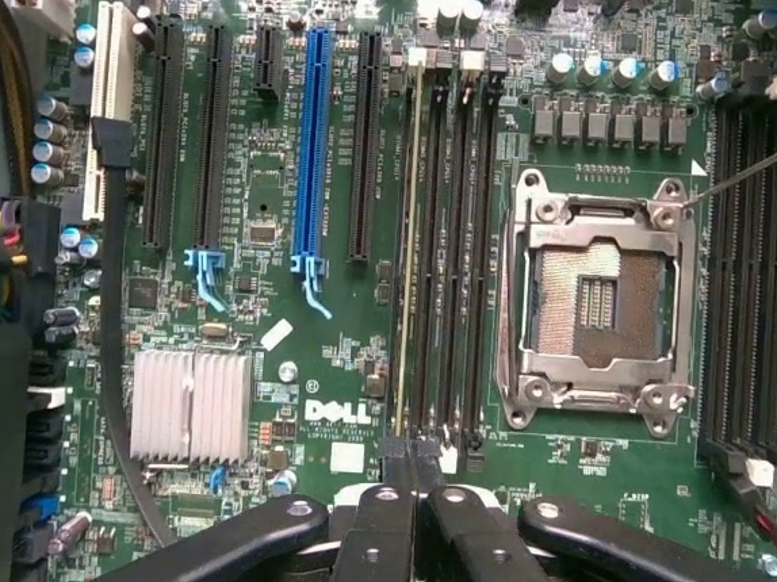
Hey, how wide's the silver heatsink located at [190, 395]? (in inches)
Looks like 1.8 in.
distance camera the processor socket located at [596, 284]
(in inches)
The processor socket located at [596, 284] sits about 8.3 in away.
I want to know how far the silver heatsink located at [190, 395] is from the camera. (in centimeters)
Maybe 20.7 cm.
